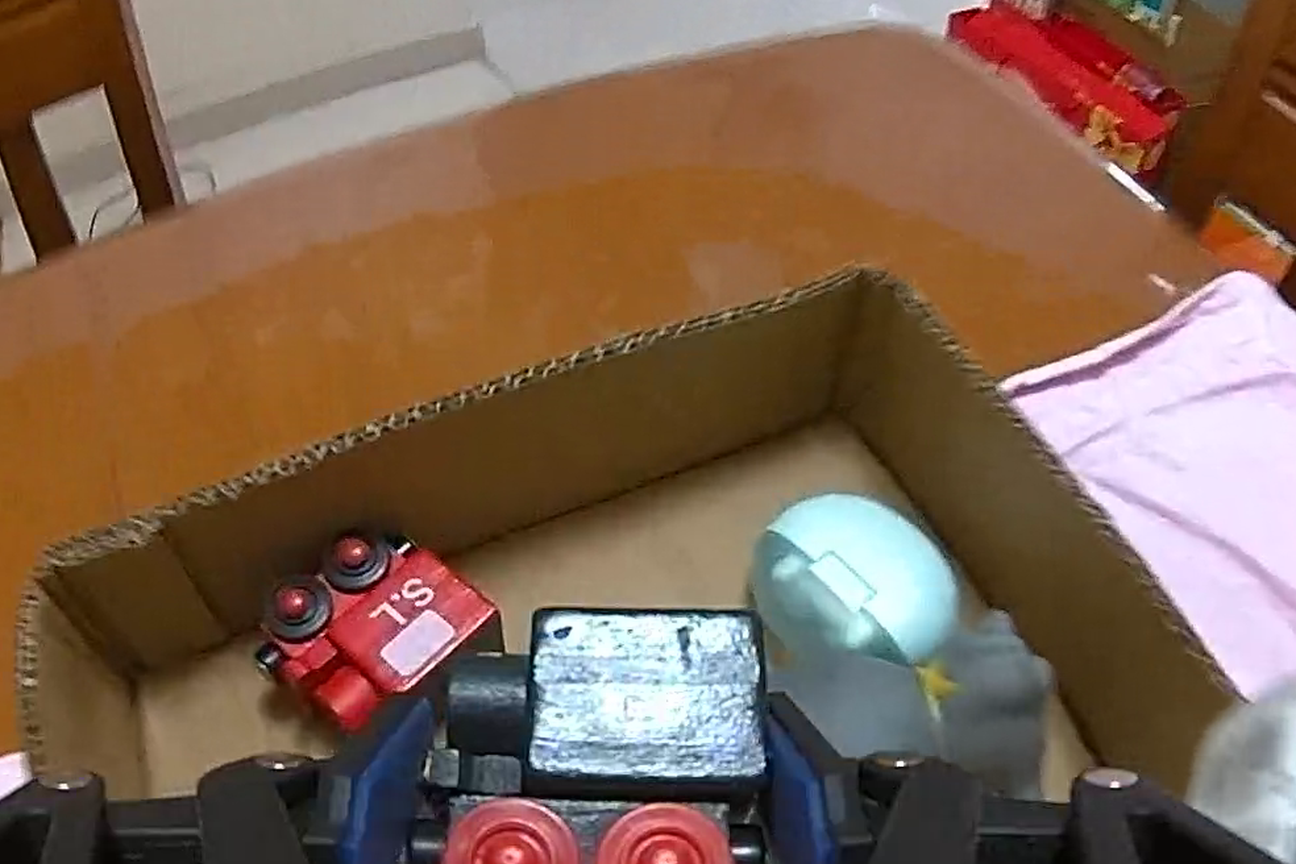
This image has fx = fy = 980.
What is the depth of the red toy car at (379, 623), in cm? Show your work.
Real span ≈ 5.0 cm
Opposite edges: (295, 689), (449, 569)
Apparent span = √((449 - 295)² + (689 - 569)²) = 195 px
Distance from the camera = focal length × real span / apparent span = 980 × 5.0 / 195 = 25.1 cm
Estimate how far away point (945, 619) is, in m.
0.248
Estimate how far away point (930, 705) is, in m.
0.205
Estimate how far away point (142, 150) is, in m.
0.587
